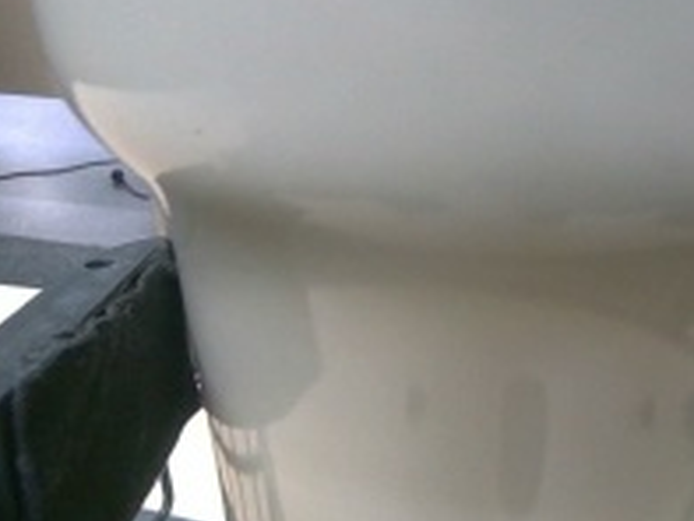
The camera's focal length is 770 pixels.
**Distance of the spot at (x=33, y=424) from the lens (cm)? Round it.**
7

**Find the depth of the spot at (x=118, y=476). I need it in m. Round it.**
0.08

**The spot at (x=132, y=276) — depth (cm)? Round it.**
9

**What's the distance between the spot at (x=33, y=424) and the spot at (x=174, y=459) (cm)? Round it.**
24

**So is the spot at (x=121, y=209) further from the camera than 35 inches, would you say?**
Yes.

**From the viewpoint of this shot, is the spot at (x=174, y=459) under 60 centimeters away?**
Yes.

